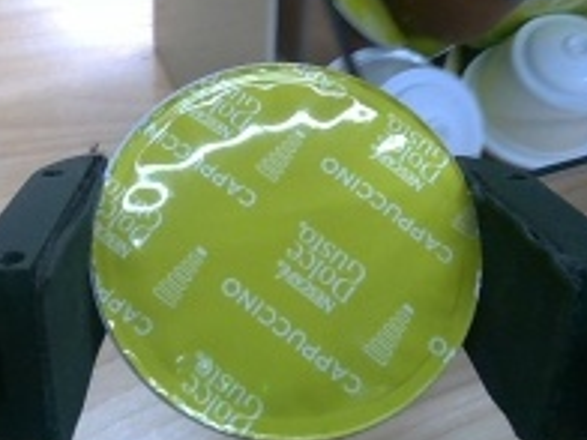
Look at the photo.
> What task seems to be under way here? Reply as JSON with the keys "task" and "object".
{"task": "picking up or moving a coffee capsule", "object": "coffee capsule with a green lid"}
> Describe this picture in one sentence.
Two dark gripper jaws hold a round object with a shiny yellow-green lid printed with white lettering, above a light wooden surface with some white round items blurred in the background.
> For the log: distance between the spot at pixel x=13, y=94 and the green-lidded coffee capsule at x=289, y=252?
approx 213 mm
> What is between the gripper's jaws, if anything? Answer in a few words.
A Dolce Gusto cappuccino capsule.
